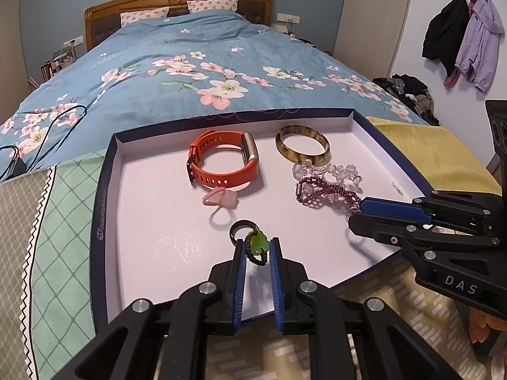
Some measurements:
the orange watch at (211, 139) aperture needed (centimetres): 6.0
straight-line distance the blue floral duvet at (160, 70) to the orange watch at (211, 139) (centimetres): 43.5
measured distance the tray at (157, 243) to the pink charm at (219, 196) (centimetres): 6.0
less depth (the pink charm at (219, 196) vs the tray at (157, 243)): tray
